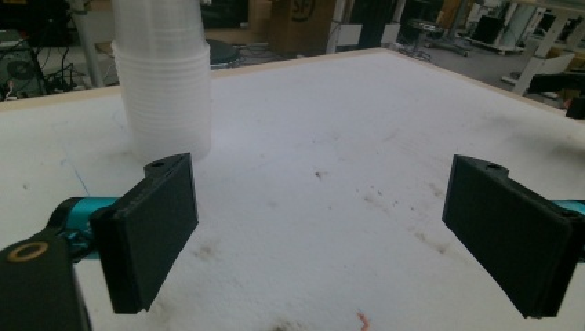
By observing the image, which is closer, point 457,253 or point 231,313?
point 231,313

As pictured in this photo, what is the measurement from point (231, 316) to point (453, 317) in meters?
0.135

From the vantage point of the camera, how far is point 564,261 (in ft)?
0.208

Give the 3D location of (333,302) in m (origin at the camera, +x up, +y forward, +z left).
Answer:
(-0.083, 0.181, -0.024)

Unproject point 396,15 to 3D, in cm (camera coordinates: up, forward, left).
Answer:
(133.3, 265.0, -92.4)

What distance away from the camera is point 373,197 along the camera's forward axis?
0.877ft

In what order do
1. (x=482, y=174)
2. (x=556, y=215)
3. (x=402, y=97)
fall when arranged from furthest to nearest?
(x=402, y=97) > (x=482, y=174) > (x=556, y=215)

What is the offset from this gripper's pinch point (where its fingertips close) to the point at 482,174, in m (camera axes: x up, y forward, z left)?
(0.005, -0.027, -0.046)

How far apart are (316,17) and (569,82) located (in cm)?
247.6

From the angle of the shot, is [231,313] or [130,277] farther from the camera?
[231,313]

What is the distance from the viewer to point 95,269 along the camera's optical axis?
178 mm

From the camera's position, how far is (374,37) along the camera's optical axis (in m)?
1.440

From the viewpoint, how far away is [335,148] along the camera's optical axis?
12.84 inches

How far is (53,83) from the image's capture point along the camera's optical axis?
159.5 centimetres

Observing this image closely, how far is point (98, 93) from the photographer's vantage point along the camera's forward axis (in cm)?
35.3

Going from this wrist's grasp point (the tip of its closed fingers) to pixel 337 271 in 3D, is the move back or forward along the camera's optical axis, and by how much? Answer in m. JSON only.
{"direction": "forward", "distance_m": 0.087}

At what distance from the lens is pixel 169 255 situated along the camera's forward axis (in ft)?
0.268

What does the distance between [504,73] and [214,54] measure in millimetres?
3344

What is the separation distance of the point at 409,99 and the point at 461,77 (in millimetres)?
324

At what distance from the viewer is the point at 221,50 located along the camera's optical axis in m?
1.227

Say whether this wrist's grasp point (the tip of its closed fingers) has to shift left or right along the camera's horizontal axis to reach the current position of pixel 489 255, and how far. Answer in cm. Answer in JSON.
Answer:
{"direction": "right", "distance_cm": 4.5}

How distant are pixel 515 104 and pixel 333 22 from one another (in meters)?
1.994

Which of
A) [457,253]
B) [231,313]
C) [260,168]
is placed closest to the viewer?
[231,313]

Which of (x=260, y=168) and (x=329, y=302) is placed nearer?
(x=329, y=302)

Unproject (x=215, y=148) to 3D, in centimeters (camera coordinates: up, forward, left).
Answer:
(1.7, 29.5, 7.6)

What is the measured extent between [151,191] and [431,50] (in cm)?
417.0

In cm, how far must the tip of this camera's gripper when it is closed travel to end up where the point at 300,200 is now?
13.9
